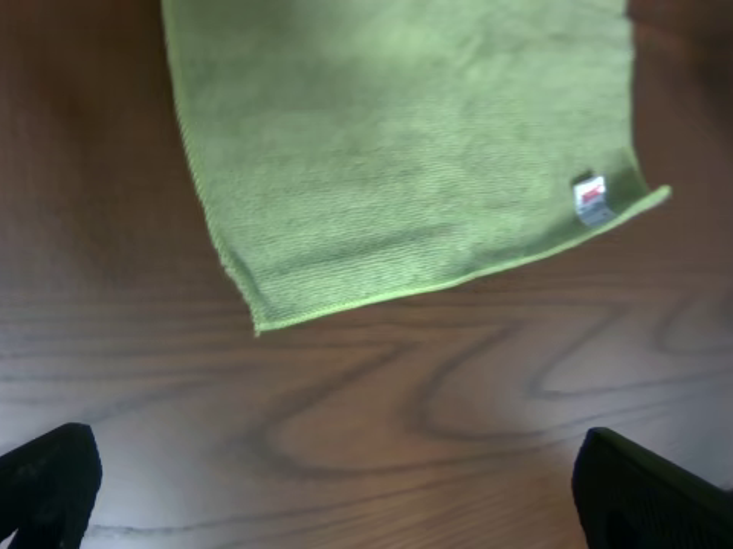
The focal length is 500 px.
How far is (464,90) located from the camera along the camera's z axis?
0.932 ft

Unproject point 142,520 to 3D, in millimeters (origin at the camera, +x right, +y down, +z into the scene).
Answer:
(-104, 114, 221)

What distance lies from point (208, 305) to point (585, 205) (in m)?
0.251

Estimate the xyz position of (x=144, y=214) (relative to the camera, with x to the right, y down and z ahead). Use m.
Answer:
(-0.096, -0.026, 0.208)

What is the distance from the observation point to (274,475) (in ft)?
0.826

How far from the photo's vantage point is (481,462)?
0.324m

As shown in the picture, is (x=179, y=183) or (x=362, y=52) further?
(x=362, y=52)

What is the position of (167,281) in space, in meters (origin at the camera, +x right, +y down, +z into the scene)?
(-0.089, 0.003, 0.216)

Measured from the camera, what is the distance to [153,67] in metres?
0.204

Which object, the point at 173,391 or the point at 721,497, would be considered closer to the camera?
the point at 721,497

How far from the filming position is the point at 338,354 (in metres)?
0.263

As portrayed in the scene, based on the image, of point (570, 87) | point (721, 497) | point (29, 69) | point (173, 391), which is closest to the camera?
point (721, 497)

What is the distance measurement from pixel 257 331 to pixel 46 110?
0.425ft

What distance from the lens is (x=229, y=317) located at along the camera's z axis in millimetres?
232

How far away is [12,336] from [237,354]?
9.3 cm

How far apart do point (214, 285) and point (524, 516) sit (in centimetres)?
27.2

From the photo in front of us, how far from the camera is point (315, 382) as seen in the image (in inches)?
10.16

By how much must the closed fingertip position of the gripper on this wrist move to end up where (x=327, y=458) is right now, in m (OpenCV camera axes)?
(-0.014, 0.066, 0.172)

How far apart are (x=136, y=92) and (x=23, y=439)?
0.499 ft

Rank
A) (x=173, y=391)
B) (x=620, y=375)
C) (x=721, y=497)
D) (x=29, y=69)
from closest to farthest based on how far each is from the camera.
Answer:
(x=721, y=497)
(x=29, y=69)
(x=173, y=391)
(x=620, y=375)

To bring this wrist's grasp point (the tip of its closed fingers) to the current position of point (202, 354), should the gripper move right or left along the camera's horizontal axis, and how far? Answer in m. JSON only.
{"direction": "left", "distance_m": 0.070}

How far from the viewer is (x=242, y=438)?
241 millimetres

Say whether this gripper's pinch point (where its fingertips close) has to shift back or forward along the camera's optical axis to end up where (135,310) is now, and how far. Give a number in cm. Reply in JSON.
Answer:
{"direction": "forward", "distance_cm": 11.5}

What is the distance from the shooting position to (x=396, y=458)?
29.0 centimetres

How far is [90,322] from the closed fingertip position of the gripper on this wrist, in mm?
154

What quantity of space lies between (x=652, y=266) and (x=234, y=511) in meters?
0.344

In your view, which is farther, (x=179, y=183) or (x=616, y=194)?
(x=616, y=194)
